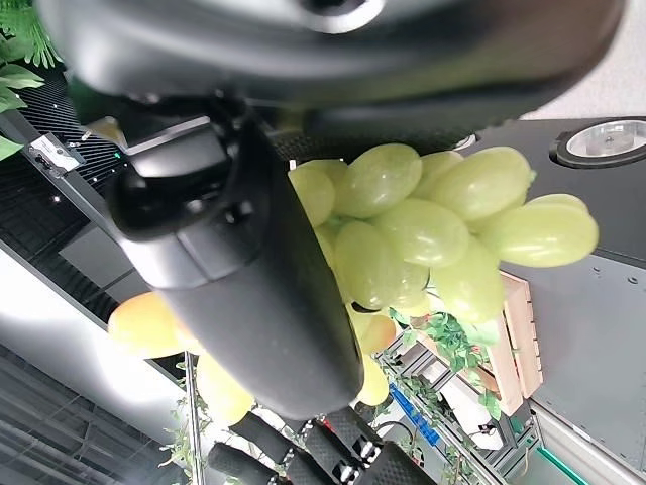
What distance separates the surface at (411, 289) from the surface at (455, 49)? Reply in plain English.
Around 7.0 centimetres, point to point.
Which one is closer up, the surface at (303, 470) or the surface at (249, 375)? Reply in plain English.
That's the surface at (249, 375).
How far does the camera sit from the surface at (529, 72)? Reply in plain English.
The depth is 5.3 centimetres.
Give an estimate of the distance between the surface at (303, 470) and the surface at (291, 374). Reply in plain English.
Straight line: 18.5 centimetres.
Depth comparison between the surface at (411, 289) and the surface at (399, 113): which is farther? Reply in plain English.
Probably the surface at (411, 289).
dist the surface at (249, 375) to the surface at (529, 72)? Reply in plain English.
8.2 centimetres or so.
Distance of the surface at (455, 49) from the lens? Reply in plain English.
Around 4.7 centimetres.
Distance of the surface at (291, 374) from camera < 3 centimetres?
Nope.
